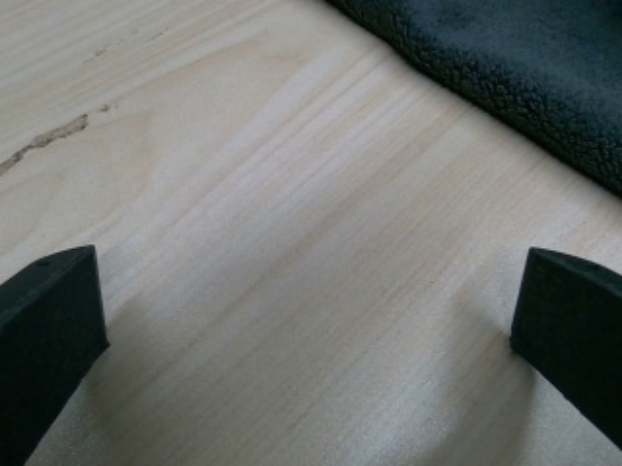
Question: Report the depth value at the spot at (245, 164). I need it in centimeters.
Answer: 11.9 centimeters

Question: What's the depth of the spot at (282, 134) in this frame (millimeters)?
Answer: 124 millimeters

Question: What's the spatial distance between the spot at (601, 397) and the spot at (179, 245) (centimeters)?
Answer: 9.0 centimeters

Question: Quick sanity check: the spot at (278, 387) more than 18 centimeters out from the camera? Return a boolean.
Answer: False

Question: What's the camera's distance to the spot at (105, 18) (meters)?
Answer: 0.142 meters

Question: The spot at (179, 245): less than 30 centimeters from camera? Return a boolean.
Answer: True

